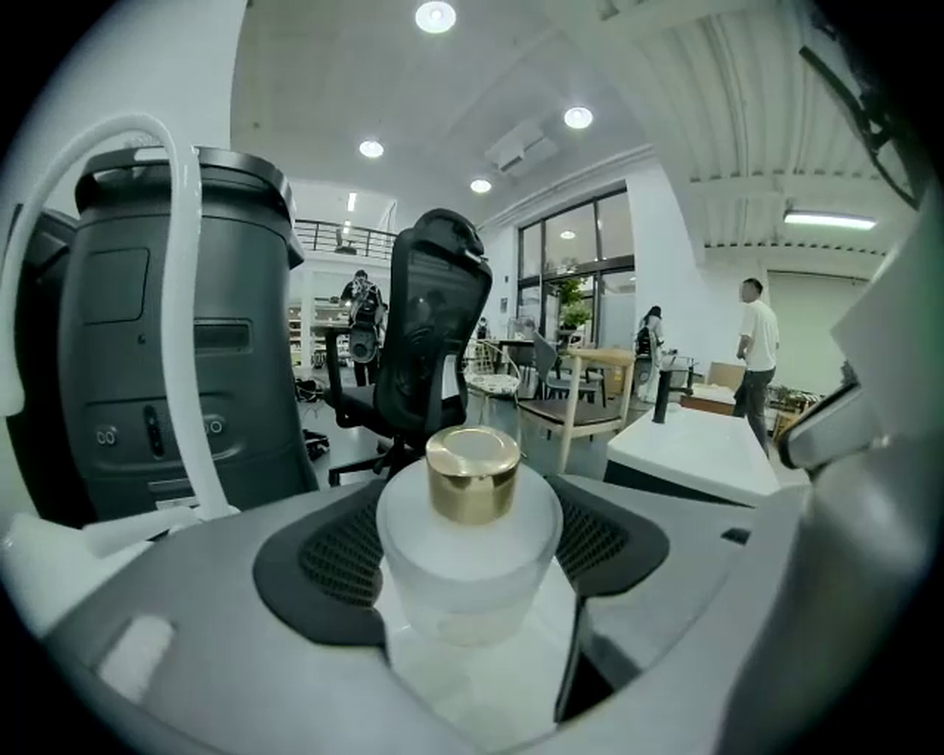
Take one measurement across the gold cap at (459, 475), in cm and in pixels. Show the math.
Real span ≈ 2.5 cm
Edges: (429, 475), (514, 475)
Apparent span = 514 - 429 = 85 px
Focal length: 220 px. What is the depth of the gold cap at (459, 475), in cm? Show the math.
Distance = focal length × real span / apparent span = 220 × 2.5 / 85 = 6.5 cm
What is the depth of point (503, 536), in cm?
6.3
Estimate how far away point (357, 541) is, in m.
0.063
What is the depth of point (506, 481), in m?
0.062
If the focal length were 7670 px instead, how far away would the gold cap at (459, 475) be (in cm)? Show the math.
Distance = focal length × real span / apparent span = 7670 × 2.5 / 85 = 225.6 cm
